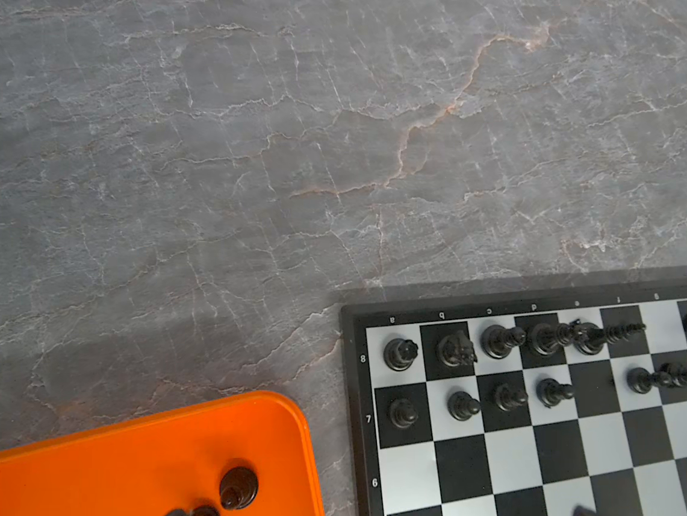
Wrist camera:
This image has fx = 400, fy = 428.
how far between the point at <467, 120> and the point at <339, 442>
(Unit: mm)
=> 232
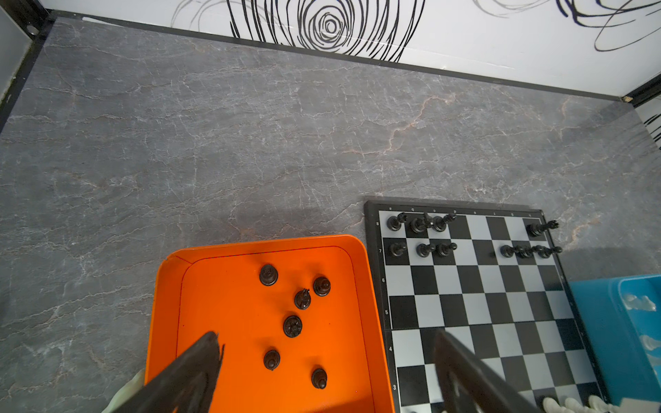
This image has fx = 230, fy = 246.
how far between the orange tray at <221, 286> and the point at <262, 216>
(Unit: mm)
=> 83
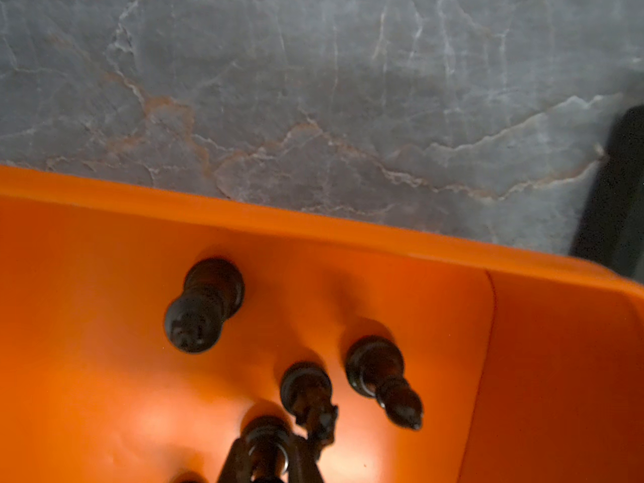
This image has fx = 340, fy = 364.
how far between the point at <9, 43> and the point at <411, 16>
(Unit: mm)
=> 128
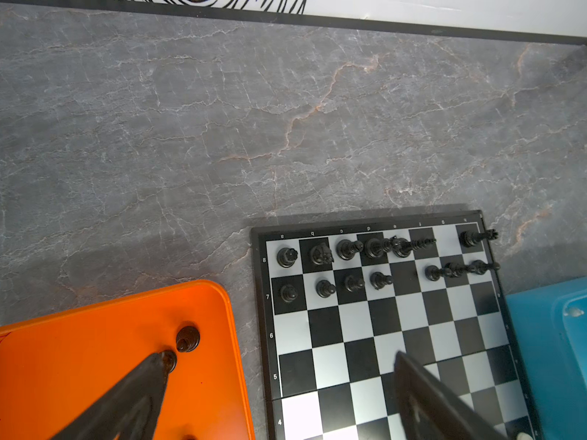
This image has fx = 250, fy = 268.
how far between the black chessmen at <325, 288> and the orange tray at <83, 362>
(Unit: mm)
=> 212
